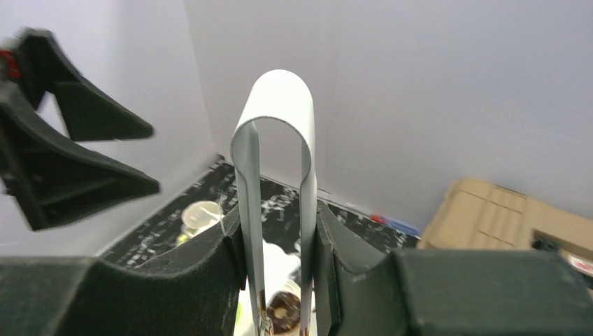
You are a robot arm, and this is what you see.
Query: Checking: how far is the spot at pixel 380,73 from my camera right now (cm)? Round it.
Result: Around 63cm.
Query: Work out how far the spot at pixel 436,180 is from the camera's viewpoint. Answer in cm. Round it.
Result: It's roughly 67cm from the lens.
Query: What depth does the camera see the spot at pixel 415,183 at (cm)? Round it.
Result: It's roughly 70cm from the lens.
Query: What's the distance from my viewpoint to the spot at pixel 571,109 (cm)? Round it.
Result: It's 48cm away.
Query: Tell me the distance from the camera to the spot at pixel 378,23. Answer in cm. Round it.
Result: Its depth is about 58cm.
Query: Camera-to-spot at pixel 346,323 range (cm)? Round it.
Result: Close to 7cm.
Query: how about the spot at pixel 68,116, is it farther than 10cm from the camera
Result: yep
